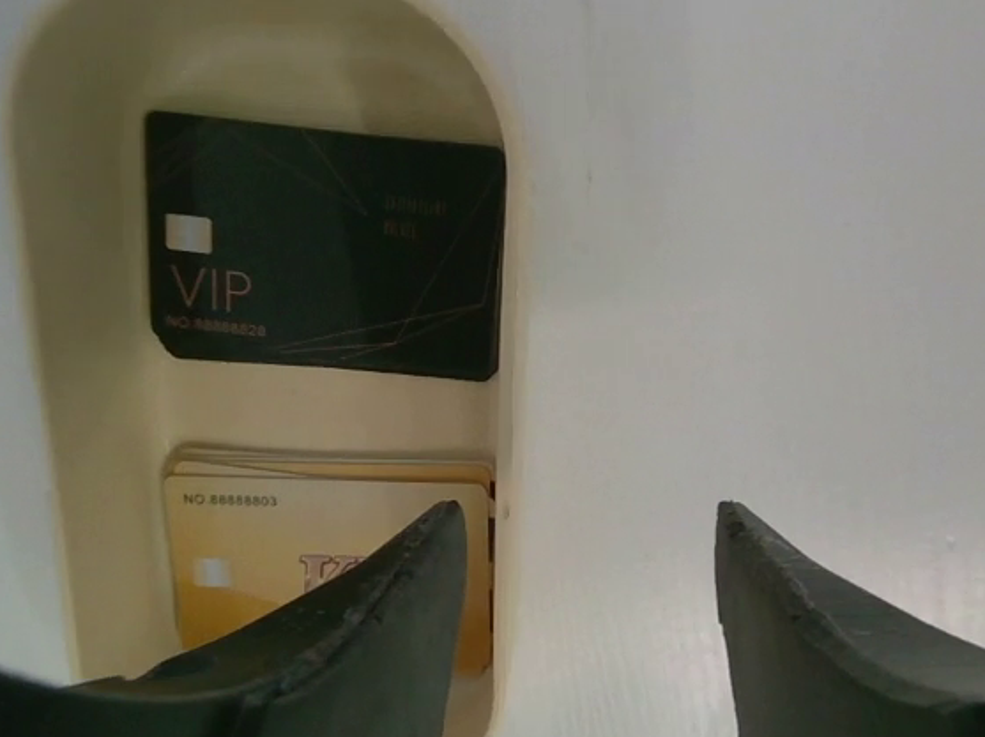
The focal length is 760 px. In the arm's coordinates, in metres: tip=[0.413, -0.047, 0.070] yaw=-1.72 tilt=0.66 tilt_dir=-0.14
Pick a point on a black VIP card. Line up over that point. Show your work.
Black VIP card: at (324, 230)
Going straight down, the gripper lands at: (592, 446)
Gap right in the picture ≈ -0.065 m
Gap up in the picture ≈ 0.057 m
Picture right, in the arm's axes = (cos(yaw), sin(yaw)) = (cos(-1.72), sin(-1.72)) = (-0.149, -0.989)
Picture up, in the arm's axes = (-sin(yaw), cos(yaw)) = (0.989, -0.149)
Move = gap right × picture right + gap up × picture up = -0.065 × (-0.149, -0.989) + 0.057 × (0.989, -0.149) = (0.066, 0.056) m
Goal = tip + move = (0.413, -0.047) + (0.066, 0.056) = (0.479, 0.009) m
Distance to move = √(0.066² + 0.056²) = 0.087 m
Lined up before the move (within 0.02 m)? 0.087 ≥ 0.02, so no
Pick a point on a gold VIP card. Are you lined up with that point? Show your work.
Gold VIP card: at (276, 516)
Going straight down, the gripper lands at: (592, 446)
Gap right in the picture ≈ -0.086 m
Gap up in the picture ≈ -0.019 m
Picture right, in the arm's axes = (cos(yaw), sin(yaw)) = (cos(-1.72), sin(-1.72)) = (-0.149, -0.989)
Picture up, in the arm's axes = (-sin(yaw), cos(yaw)) = (0.989, -0.149)
Move = gap right × picture right + gap up × picture up = -0.086 × (-0.149, -0.989) + (-0.019) × (0.989, -0.149) = (-0.006, 0.088) m
Goal = tip + move = (0.413, -0.047) + (-0.006, 0.088) = (0.407, 0.041) m
Distance to move = √((-0.006)² + 0.088²) = 0.088 m
Lined up (within 0.02 m)? 0.088 ≥ 0.02, so no
